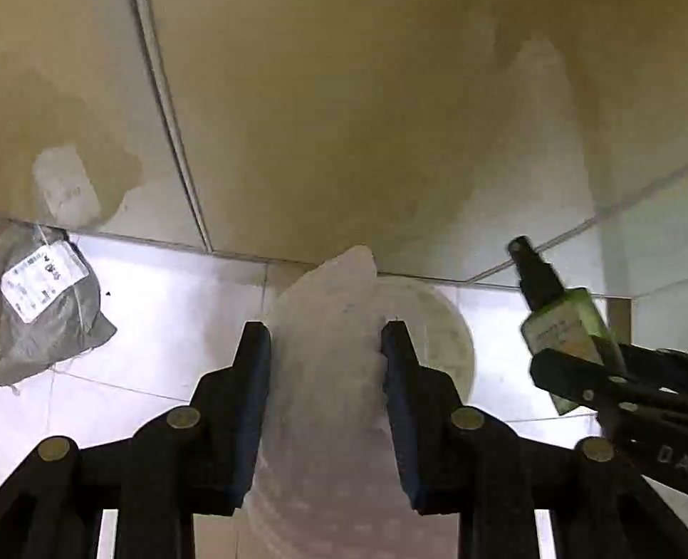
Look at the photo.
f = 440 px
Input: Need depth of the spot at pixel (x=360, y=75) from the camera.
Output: Approx. 19.4 cm.
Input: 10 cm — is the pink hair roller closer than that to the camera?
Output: No pink hair roller visible.
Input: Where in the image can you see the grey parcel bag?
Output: (x=42, y=309)
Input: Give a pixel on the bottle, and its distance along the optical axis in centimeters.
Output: (x=562, y=323), 17.5 cm
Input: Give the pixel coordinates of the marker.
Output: Not found.
